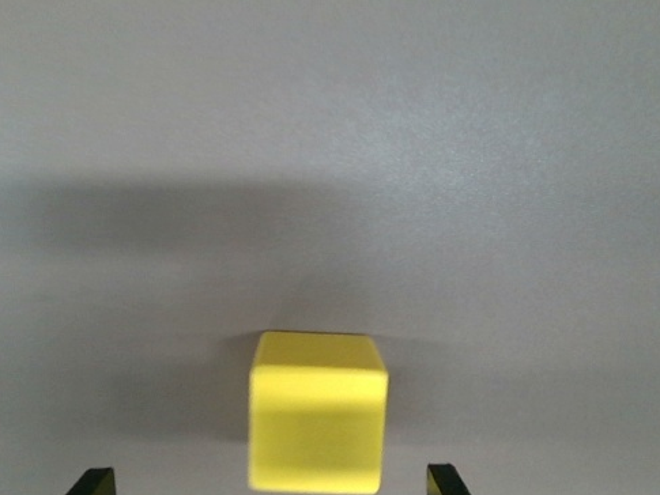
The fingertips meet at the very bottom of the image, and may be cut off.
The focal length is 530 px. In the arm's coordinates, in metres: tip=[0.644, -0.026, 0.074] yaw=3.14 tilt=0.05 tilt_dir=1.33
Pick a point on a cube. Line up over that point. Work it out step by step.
Cube: at (319, 412)
Going straight down, the gripper lands at: (277, 433)
Error right in the image ≈ 0.015 m
Error up in the image ≈ 0.008 m
Image right, in the arm's axes = (cos(yaw), sin(yaw)) = (cos(3.14), sin(3.14)) = (-1.000, 0.002)
Image up, in the arm's axes = (-sin(yaw), cos(yaw)) = (-0.002, -1.000)
Move = error right × image right + error up × image up = 0.015 × (-1.000, 0.002) + 0.008 × (-0.002, -1.000) = (-0.015, -0.008) m
Target = tip + move = (0.644, -0.026) + (-0.015, -0.008) = (0.629, -0.034) m
Length of the move = √((-0.015)² + (-0.008)²) = 0.017 m
Lined up already (within 0.02 m)? 0.017 < 0.02, so yes
